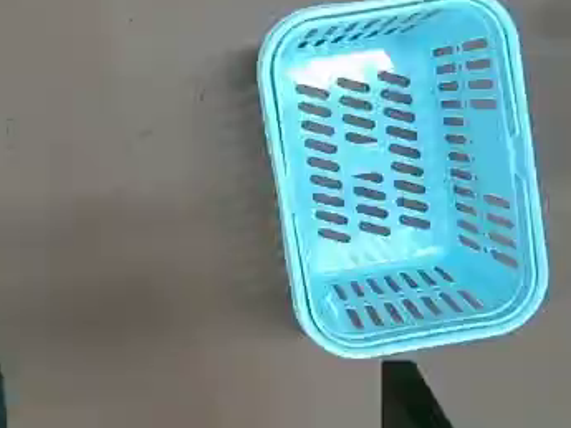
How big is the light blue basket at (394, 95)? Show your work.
Real span ≈ 27.2 cm
Edges: (379, 0), (433, 346)
Span in pixels = √((433 − 379)² + (346 − 0)²) = 350 px
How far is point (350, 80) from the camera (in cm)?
63.1
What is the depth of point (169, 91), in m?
0.63
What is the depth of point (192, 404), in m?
0.65
